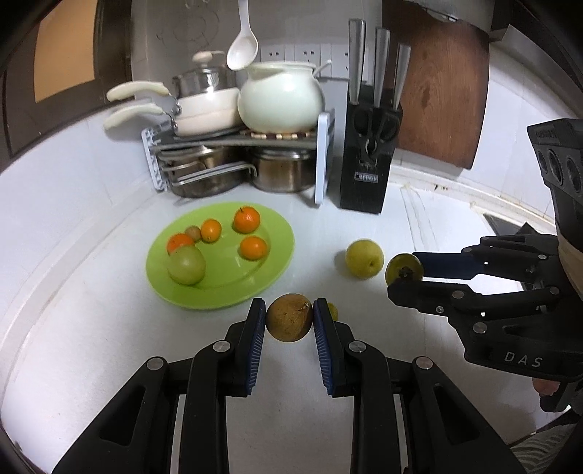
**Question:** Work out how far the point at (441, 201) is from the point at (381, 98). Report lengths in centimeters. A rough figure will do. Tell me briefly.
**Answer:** Roughly 32 cm.

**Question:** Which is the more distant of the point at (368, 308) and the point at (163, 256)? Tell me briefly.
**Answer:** The point at (163, 256), I'd say.

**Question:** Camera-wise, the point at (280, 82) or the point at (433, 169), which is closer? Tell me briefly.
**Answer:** the point at (280, 82)

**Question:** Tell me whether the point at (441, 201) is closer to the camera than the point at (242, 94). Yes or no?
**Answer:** No.

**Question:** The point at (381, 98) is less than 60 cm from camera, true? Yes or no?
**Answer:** Yes.

